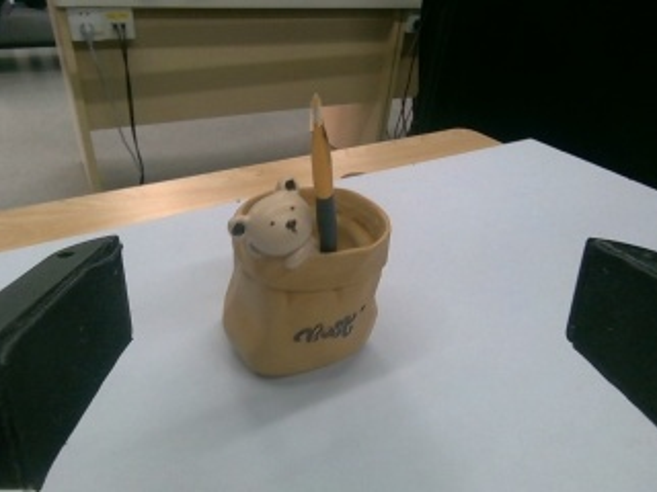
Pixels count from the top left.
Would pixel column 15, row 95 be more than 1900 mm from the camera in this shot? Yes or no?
Yes.

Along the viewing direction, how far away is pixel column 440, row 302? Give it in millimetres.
~297 mm.

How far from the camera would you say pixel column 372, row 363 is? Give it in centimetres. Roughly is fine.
~25 cm.

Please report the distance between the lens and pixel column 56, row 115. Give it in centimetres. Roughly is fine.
~237 cm.

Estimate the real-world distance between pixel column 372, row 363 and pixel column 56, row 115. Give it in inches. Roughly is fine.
~108 in.

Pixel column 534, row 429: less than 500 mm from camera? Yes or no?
Yes.

